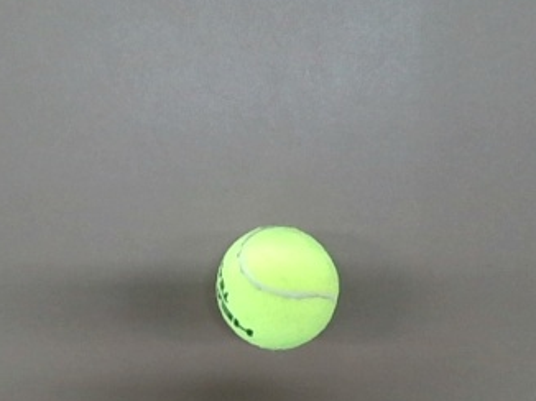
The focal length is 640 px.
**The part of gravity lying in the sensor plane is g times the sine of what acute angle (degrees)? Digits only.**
5

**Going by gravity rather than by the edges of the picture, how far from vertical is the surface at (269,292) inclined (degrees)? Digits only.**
88

